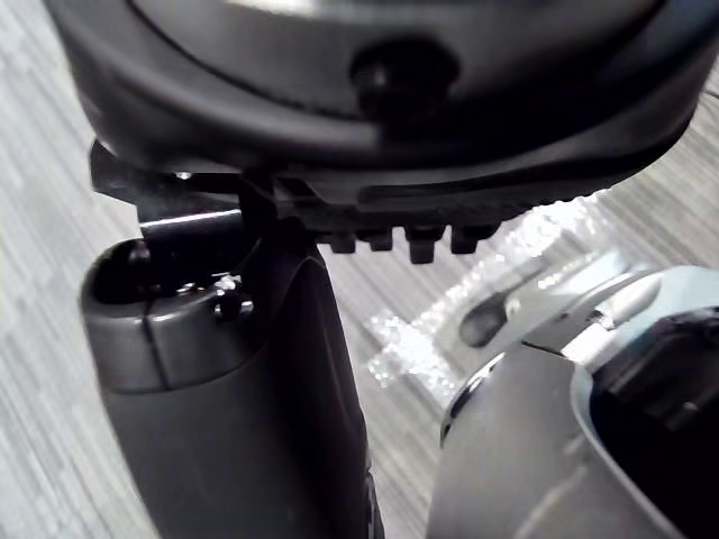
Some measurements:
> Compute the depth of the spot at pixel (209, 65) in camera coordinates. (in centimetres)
4.5 cm.
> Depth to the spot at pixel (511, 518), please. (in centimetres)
10.8 cm.
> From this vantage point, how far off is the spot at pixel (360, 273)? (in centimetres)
63.7 cm.
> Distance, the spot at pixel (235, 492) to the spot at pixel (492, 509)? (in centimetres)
9.6 cm.
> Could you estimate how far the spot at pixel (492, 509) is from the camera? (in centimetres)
11.7 cm.
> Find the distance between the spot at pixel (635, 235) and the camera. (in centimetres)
54.5 cm.
